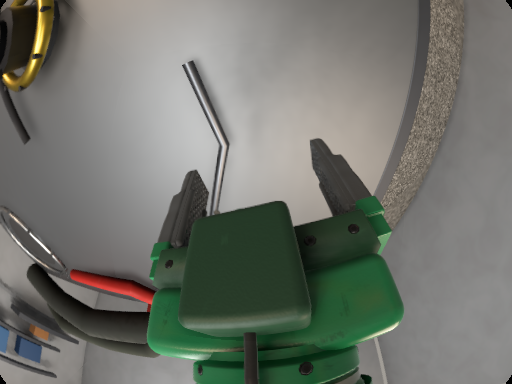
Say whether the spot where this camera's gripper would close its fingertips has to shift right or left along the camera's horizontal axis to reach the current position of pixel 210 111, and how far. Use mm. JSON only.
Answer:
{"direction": "left", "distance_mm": 60}

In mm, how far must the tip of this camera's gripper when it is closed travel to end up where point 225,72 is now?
151

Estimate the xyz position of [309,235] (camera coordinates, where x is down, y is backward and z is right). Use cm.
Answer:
(1.7, -6.9, 2.0)

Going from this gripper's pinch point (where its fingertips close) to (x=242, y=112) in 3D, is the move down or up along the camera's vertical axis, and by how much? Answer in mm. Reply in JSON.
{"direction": "up", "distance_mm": 91}

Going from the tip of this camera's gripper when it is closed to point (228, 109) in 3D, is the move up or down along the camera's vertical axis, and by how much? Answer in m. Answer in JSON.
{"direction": "up", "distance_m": 0.095}

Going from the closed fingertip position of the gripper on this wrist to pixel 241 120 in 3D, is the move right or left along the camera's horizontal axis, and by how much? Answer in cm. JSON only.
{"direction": "left", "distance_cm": 2.0}

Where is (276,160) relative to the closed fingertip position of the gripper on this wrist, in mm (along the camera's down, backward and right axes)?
(-31, -148, 34)

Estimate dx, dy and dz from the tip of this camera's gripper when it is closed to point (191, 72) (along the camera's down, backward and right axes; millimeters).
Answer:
(-128, -37, -80)

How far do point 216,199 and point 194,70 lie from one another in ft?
0.70

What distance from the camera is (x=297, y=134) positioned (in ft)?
0.91

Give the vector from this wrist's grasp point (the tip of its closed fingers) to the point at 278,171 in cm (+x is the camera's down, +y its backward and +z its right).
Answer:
(-1.4, -16.2, 3.9)

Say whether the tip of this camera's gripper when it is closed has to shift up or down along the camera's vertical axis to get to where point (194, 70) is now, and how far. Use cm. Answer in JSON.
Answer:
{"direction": "up", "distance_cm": 13.1}

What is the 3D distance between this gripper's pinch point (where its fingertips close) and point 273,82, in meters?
0.14

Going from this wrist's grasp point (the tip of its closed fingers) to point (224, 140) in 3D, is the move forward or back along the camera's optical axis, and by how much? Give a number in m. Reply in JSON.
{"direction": "forward", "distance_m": 0.104}

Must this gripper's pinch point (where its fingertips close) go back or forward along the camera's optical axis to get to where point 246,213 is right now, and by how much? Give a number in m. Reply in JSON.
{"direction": "back", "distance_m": 0.101}

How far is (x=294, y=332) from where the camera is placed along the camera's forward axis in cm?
4.4

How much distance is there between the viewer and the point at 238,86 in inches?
8.89

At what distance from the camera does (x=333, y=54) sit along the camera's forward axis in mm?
196
